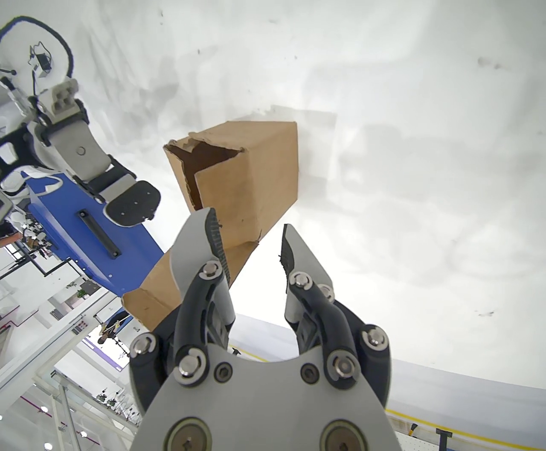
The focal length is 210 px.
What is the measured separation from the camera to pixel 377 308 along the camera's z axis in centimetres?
26.1

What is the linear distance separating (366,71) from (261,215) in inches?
5.07

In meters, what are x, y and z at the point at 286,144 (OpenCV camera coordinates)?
(0.018, -0.075, 0.177)

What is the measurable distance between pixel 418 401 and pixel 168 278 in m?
2.349

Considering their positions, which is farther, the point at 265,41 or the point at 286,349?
the point at 286,349

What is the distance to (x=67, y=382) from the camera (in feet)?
17.230

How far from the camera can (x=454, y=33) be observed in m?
0.101

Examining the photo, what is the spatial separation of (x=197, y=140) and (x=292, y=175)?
92 millimetres

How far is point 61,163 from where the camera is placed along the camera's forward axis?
0.648ft

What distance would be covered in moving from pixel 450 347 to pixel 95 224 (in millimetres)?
686

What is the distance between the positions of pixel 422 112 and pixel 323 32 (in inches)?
3.43

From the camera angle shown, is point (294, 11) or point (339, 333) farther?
point (294, 11)

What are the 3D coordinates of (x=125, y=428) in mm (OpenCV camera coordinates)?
(-4496, 6296, 5893)

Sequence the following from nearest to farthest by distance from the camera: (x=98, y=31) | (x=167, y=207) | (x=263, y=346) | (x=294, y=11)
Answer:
(x=294, y=11) < (x=98, y=31) < (x=167, y=207) < (x=263, y=346)

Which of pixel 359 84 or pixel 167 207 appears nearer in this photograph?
pixel 359 84

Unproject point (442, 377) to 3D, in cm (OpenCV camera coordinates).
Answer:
(116.8, 97.1, 124.1)

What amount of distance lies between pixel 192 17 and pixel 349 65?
0.150 metres

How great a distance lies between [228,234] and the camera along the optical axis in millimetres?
172

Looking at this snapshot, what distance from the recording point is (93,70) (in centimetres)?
27.4

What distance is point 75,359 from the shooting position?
559.3cm

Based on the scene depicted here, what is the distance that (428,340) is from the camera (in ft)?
0.799

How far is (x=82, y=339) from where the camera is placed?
573.3 cm

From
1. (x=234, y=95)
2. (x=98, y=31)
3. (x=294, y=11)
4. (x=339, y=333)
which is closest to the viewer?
(x=339, y=333)
